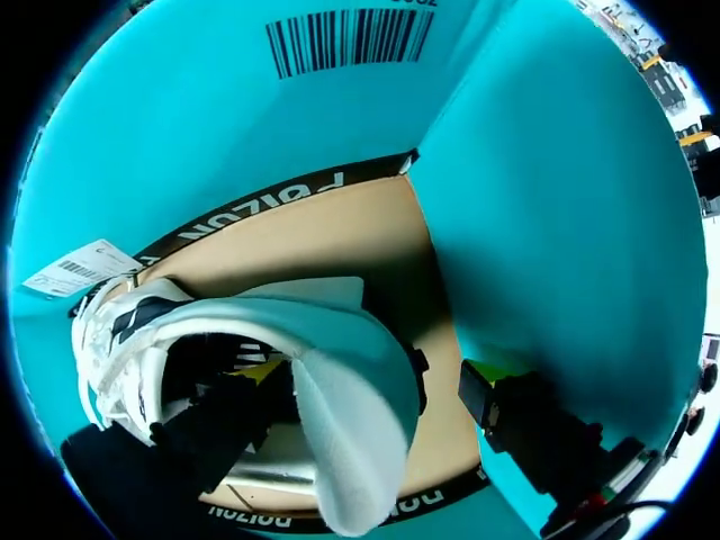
In camera coordinates, pixel x=411, y=305 has a depth of 155mm.
Seen from the camera, pixel x=287, y=277 lies further off than pixel x=213, y=179 by about 67mm.
The distance from the camera to pixel x=456, y=342 is 158mm.
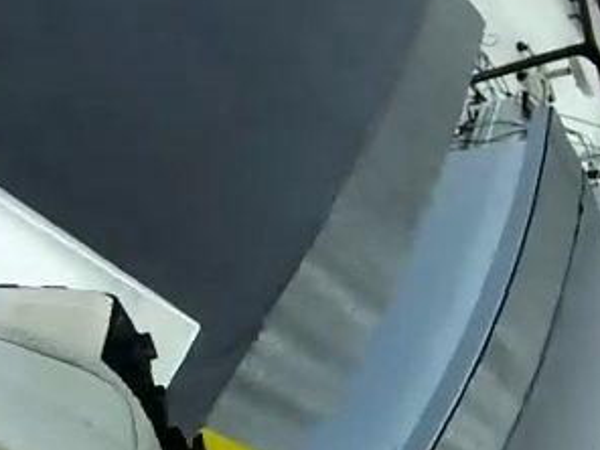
In camera coordinates, pixel x=327, y=5 has a depth of 469mm.
The distance from the camera to pixel x=294, y=325 is 427mm.
